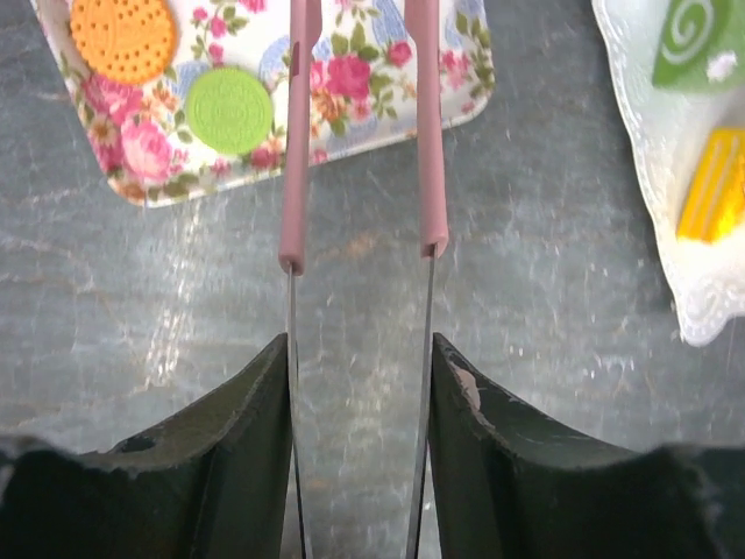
Input: How far is the floral tray @ column 164, row 169 beyond where the jaws currently end, along the gripper axis?
Output: 13.9 cm
Input: Sideways adjustment for the floral tray @ column 164, row 169?
Output: left by 10.6 cm
Input: i need the depth for the green roll cake @ column 719, row 35
Output: 25.7 cm
Input: Please report the left/right offset of the green roll cake @ column 719, row 35 from the gripper.
Output: right by 18.5 cm
